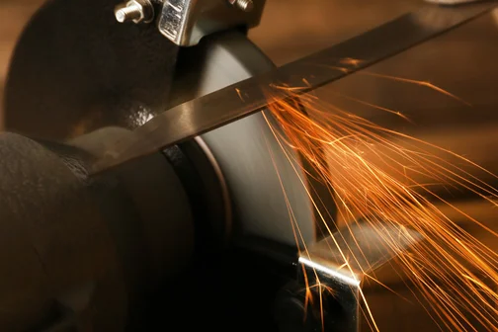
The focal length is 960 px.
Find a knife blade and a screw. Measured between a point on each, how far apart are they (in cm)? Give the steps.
Knife blade: pixel (292, 80), depth ≈ 46.2 cm
Screw: pixel (135, 10), depth ≈ 47.8 cm
Gap across the image ≈ 8.6 cm
Depth gap = 47.8 - 46.2 = 1.6 cm
Straight-line distance = √(gap across the image² + depth gap²) = √(8.6² + 1.6²) = 8.7 cm
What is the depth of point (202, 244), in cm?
48.9
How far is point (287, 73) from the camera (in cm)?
46.4
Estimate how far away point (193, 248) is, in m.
0.48
